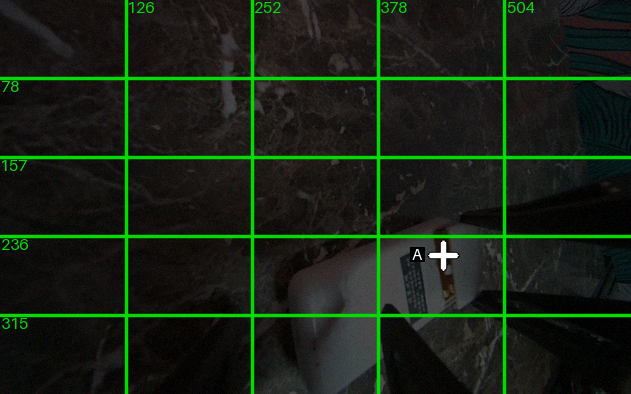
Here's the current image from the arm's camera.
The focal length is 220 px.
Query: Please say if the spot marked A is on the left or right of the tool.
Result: right
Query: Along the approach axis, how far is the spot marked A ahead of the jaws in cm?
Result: 5 centimetres
